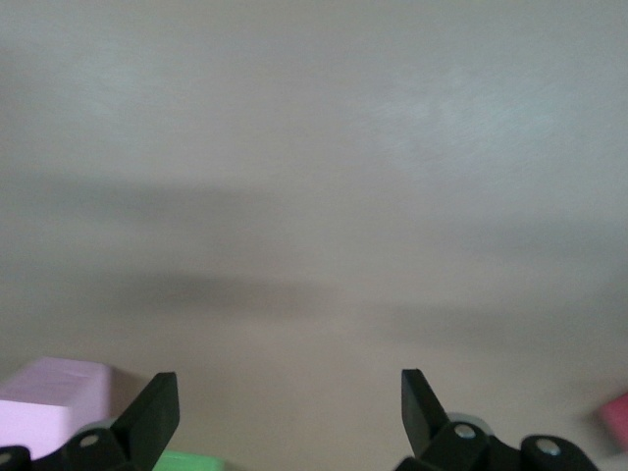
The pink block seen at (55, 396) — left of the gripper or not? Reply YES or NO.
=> YES.
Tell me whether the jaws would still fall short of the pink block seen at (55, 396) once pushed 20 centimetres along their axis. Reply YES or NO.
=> NO.
